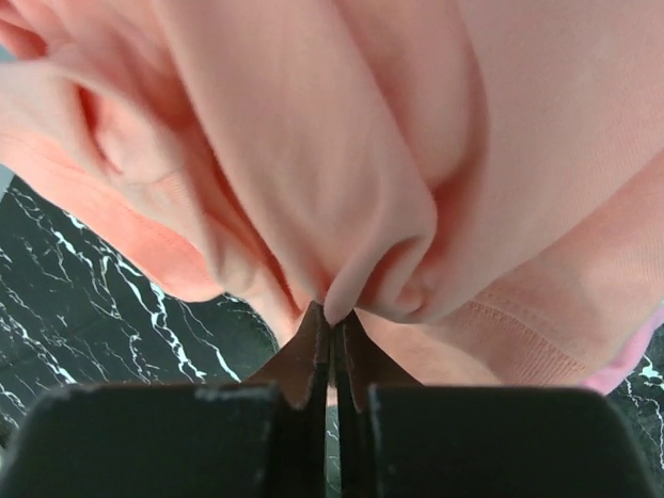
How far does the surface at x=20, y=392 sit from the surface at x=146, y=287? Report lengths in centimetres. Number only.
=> 32.0
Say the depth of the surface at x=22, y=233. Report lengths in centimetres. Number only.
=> 44.6
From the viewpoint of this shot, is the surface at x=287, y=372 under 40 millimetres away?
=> no
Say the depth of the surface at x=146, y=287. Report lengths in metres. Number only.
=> 0.405
